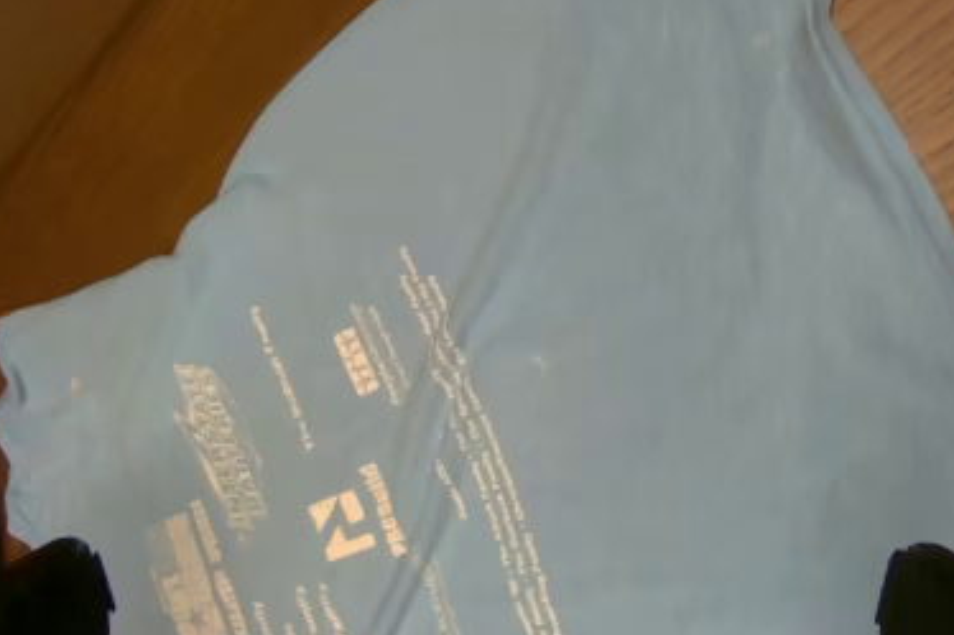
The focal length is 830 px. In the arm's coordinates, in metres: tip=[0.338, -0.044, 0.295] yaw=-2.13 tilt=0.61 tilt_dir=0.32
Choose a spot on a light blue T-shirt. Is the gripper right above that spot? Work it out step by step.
Light blue T-shirt: at (496, 447)
Where the gripper would land: (829, 331)
Error right in the image ≈ -0.168 m
Error up in the image ≈ -0.073 m
Image right, in the arm's axes = (cos(yaw), sin(yaw)) = (cos(-2.13), sin(-2.13)) = (-0.531, -0.848)
Image up, in the arm's axes = (-sin(yaw), cos(yaw)) = (0.848, -0.531)
Move = error right × image right + error up × image up = -0.168 × (-0.531, -0.848) + (-0.073) × (0.848, -0.531) = (0.027, 0.181) m
Target = tip + move = (0.338, -0.044) + (0.027, 0.181) = (0.365, 0.137) m
Distance to move = √(0.027² + 0.181²) = 0.183 m
Lined up (within 0.02 m)? 0.183 ≥ 0.02, so no
